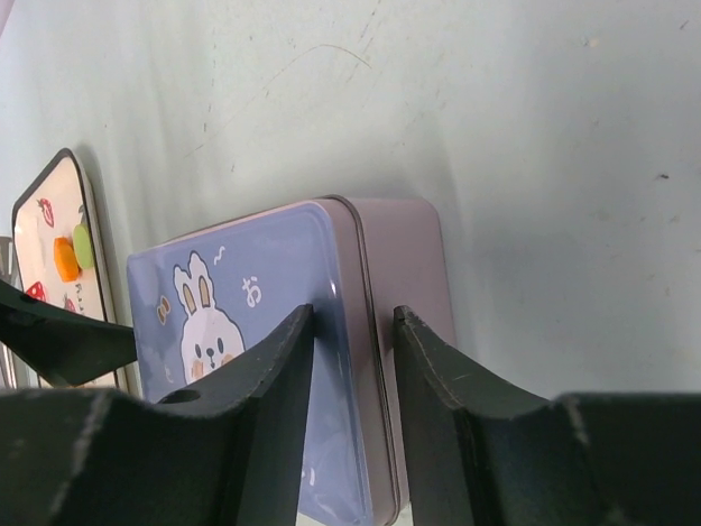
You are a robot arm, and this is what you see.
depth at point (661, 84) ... 0.129 m
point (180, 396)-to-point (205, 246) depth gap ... 0.119 m
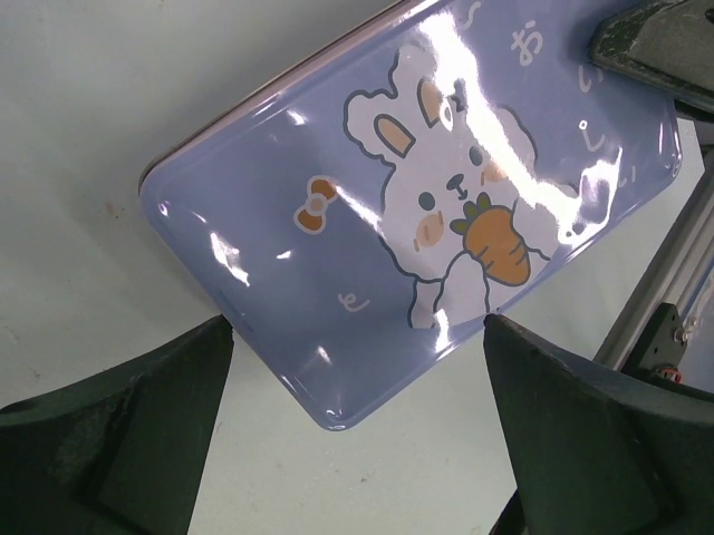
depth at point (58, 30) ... 0.144 m
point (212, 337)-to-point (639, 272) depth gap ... 0.253 m
